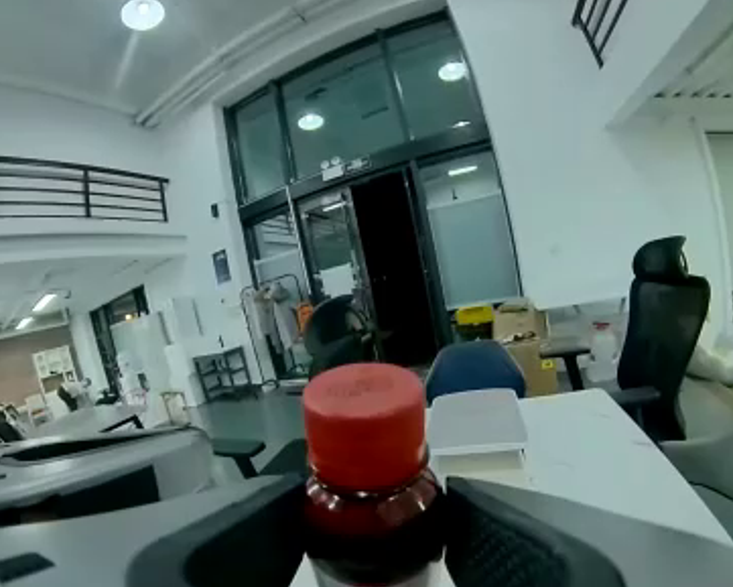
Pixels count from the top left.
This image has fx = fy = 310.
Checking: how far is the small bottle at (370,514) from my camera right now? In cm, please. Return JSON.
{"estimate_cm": 9.3}
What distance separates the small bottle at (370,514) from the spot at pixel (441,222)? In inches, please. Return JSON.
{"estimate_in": 141.0}
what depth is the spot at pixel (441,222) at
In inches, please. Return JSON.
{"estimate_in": 135.9}
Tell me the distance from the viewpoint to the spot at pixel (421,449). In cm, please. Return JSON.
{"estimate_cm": 9.8}
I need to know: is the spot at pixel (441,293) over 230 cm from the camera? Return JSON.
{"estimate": true}
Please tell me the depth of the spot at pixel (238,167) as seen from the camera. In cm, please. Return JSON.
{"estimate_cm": 439.3}
